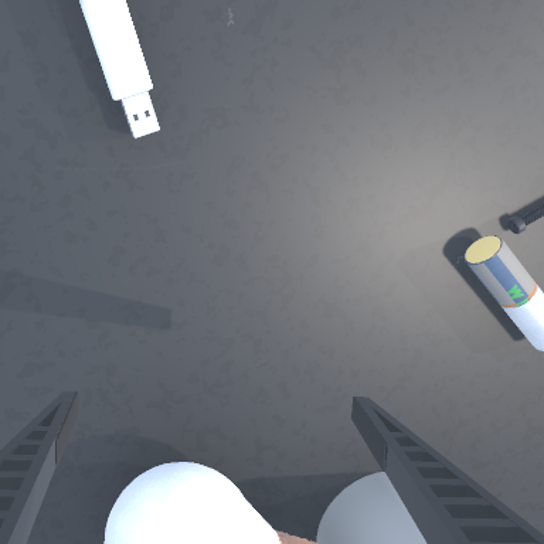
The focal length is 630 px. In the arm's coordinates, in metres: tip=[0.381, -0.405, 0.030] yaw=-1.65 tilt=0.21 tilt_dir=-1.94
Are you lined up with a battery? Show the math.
Battery: pixel (512, 288)
Going straight down, the gripper lands at: (181, 341)
Error right in the image ~ 0.117 m
Error up in the image ~ 0.018 m
Image right, in the arm's axes = (cos(yaw), sin(yaw)) = (cos(-1.65), sin(-1.65)) = (-0.079, -0.997)
Image up, in the arm's axes = (-sin(yaw), cos(yaw)) = (0.997, -0.079)
Move = error right * image right + error up * image up = 0.117 * (-0.079, -0.997) + 0.018 * (0.997, -0.079) = (0.009, -0.118) m
Target = tip + move = (0.381, -0.405) + (0.009, -0.118) = (0.390, -0.523) m
Length of the move = sqrt(0.009**2 + (-0.118)**2) = 0.118 m
Lined up (within 0.02 m)? 0.118 >= 0.02, so no
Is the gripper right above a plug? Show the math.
Plug: pixel (122, 61)
Going straight down, the gripper lands at: (181, 341)
Error right in the image ~ -0.020 m
Error up in the image ~ 0.091 m
Image right, in the arm's axes = (cos(yaw), sin(yaw)) = (cos(-1.65), sin(-1.65)) = (-0.079, -0.997)
Image up, in the arm's axes = (-sin(yaw), cos(yaw)) = (0.997, -0.079)
Move = error right * image right + error up * image up = -0.020 * (-0.079, -0.997) + 0.091 * (0.997, -0.079) = (0.092, 0.013) m
Target = tip + move = (0.381, -0.405) + (0.092, 0.013) = (0.473, -0.392) m
Length of the move = sqrt(0.092**2 + 0.013**2) = 0.093 m
Lined up (within 0.02 m)? 0.093 >= 0.02, so no
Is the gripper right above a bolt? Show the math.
Bolt: pixel (529, 218)
Going straight down, the gripper lands at: (181, 341)
Error right in the image ~ 0.126 m
Error up in the image ~ 0.041 m
Image right, in the arm's axes = (cos(yaw), sin(yaw)) = (cos(-1.65), sin(-1.65)) = (-0.079, -0.997)
Image up, in the arm's axes = (-sin(yaw), cos(yaw)) = (0.997, -0.079)
Move = error right * image right + error up * image up = 0.126 * (-0.079, -0.997) + 0.041 * (0.997, -0.079) = (0.031, -0.129) m
Target = tip + move = (0.381, -0.405) + (0.031, -0.129) = (0.412, -0.534) m
Length of the move = sqrt(0.031**2 + (-0.129)**2) = 0.133 m
Lined up (within 0.02 m)? 0.133 >= 0.02, so no
